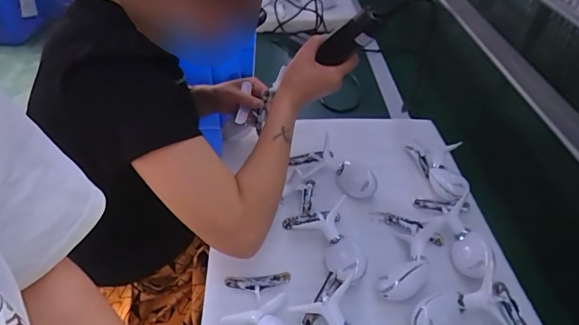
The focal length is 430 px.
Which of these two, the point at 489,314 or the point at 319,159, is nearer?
the point at 489,314

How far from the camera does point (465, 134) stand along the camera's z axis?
1434 millimetres

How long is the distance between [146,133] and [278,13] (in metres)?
0.86

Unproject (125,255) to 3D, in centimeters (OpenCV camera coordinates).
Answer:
(-26.6, 15.0, 69.6)

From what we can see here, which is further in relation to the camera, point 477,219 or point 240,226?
point 477,219

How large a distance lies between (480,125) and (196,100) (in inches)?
39.83

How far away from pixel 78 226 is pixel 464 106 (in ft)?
4.26

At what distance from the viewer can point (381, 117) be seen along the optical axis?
0.88 meters

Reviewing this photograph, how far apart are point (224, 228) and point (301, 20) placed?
0.84 meters

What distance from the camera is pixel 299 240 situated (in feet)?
2.05

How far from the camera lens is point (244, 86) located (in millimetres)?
738

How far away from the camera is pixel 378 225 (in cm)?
64.8

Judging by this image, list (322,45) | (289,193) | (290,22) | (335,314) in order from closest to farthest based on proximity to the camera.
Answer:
(335,314)
(322,45)
(289,193)
(290,22)

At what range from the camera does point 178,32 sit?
700 mm

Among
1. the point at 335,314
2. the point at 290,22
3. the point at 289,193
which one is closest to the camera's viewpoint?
the point at 335,314

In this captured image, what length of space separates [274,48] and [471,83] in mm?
617

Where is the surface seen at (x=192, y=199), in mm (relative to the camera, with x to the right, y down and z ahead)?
(-119, 45, 523)

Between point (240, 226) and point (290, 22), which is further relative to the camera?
point (290, 22)

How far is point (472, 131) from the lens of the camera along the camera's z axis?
143.7 cm

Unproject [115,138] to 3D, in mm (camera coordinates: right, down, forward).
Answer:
(-218, -31, 537)

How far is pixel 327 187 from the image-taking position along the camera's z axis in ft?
2.35

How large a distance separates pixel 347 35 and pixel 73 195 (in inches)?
15.33

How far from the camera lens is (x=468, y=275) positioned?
0.55m
